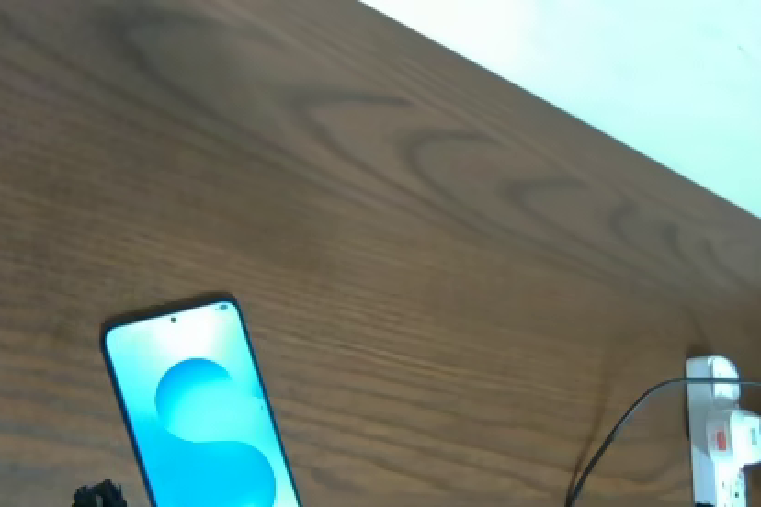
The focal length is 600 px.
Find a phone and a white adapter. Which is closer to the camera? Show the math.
Phone: pixel (188, 386), depth ≈ 31.9 cm
White adapter: pixel (732, 443), depth ≈ 53.6 cm
Depths: 31.9 < 53.6
Closer to the camera: phone
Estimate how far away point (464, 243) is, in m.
0.459
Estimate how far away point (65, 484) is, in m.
0.287
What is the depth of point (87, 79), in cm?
32.2
